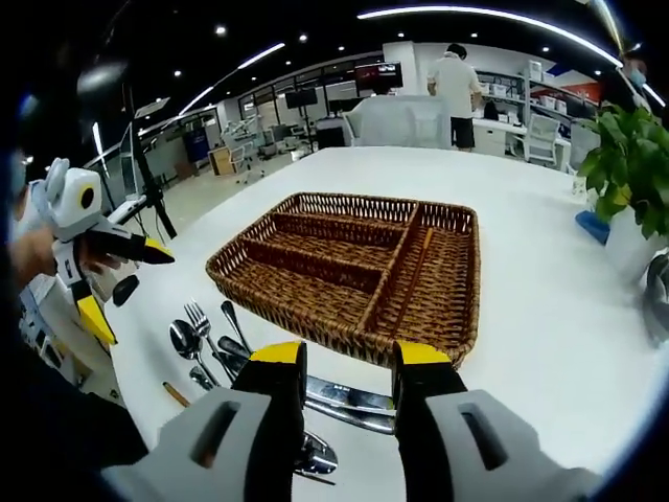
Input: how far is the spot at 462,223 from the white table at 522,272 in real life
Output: 126 mm
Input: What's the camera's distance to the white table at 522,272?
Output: 243 mm
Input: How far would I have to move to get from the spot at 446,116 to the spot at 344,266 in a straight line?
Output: 912 mm
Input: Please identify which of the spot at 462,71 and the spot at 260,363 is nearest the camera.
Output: The spot at 260,363
